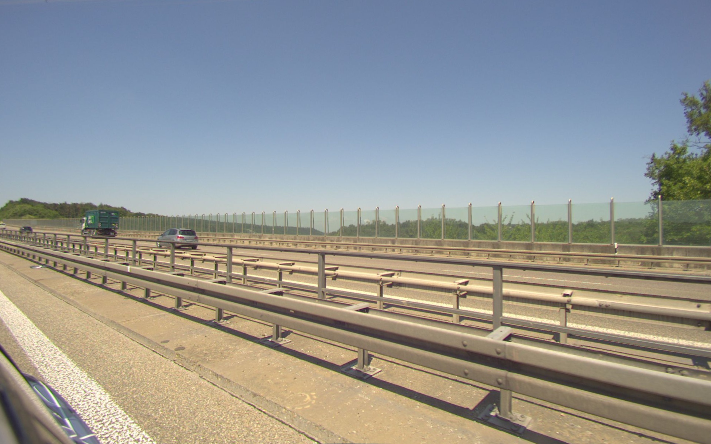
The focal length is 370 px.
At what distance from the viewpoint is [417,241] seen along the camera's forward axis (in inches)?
1088

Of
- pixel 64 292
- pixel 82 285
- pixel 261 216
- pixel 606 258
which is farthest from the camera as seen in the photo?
pixel 261 216

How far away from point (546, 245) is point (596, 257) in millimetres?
2923

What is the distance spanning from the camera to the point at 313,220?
36.0 m

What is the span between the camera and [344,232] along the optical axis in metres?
33.0

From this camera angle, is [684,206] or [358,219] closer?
[684,206]

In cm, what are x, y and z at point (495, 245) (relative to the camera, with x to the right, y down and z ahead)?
(936, 152, 2381)

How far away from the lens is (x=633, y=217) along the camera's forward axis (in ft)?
63.3

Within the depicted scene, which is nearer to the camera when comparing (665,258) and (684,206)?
(665,258)

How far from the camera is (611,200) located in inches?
786

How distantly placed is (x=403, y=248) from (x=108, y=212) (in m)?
43.7

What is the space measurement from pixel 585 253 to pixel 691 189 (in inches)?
316

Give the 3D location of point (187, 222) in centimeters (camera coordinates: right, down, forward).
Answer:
(-2324, 18, 5300)

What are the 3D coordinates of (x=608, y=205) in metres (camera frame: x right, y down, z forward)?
(14.02, -0.78, 20.03)

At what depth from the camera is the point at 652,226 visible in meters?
18.7

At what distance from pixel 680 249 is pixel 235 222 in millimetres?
40798

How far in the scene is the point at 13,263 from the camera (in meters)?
14.3

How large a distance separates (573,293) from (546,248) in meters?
13.9

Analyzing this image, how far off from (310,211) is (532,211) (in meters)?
20.0

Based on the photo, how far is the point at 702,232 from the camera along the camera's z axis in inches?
693

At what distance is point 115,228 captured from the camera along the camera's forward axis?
5091 centimetres

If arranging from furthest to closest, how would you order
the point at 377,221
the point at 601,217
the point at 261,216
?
1. the point at 261,216
2. the point at 377,221
3. the point at 601,217

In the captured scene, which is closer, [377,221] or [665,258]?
[665,258]
